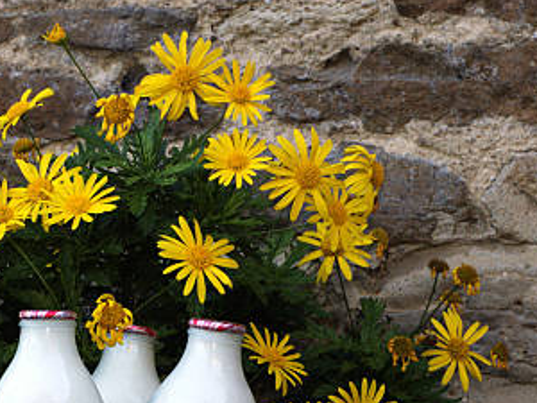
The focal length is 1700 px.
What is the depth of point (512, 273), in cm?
122.2
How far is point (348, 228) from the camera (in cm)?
112.7
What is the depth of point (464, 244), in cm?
123.8
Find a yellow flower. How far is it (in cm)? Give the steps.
Position in the image: (181, 76)
Edge pixels: (158, 108), (208, 40)
Size in pixels = √((208 - 158)² + (108 - 40)²) = 84 px
True size ≈ 5.5 cm
Depth = focal length × true size / size in pixels = 1700 × 5.5 / 84 = 111.3 cm
